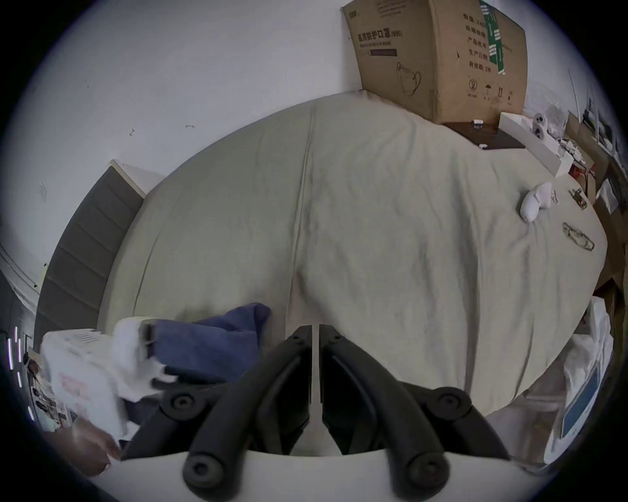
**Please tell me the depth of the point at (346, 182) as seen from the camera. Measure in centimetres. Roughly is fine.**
The depth is 32 cm.

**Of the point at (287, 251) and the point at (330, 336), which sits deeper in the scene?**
Probably the point at (287, 251).

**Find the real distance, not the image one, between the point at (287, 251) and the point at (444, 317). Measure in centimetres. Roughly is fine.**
That's roughly 23 cm.

